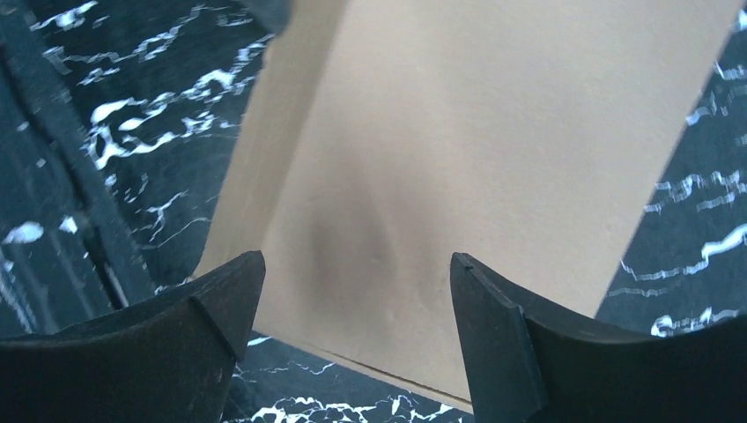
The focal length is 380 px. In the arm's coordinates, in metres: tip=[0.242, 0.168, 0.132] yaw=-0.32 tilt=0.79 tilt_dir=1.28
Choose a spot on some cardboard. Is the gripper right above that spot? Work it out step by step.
Cardboard: pixel (473, 121)
Going straight down, the gripper lands at: (361, 239)
Offset right in the image: about 0.060 m
Offset up in the image: about 0.062 m
Image right, in the arm's axes = (cos(yaw), sin(yaw)) = (cos(-0.32), sin(-0.32)) = (0.949, -0.315)
Image up, in the arm's axes = (-sin(yaw), cos(yaw)) = (0.315, 0.949)
Move = offset right * image right + offset up * image up = 0.060 * (0.949, -0.315) + 0.062 * (0.315, 0.949) = (0.076, 0.040) m
Target = tip + move = (0.242, 0.168) + (0.076, 0.040) = (0.318, 0.208) m
Length of the move = sqrt(0.076^2 + 0.040^2) = 0.086 m
Lined up (within 0.02 m)? 0.086 >= 0.02, so no
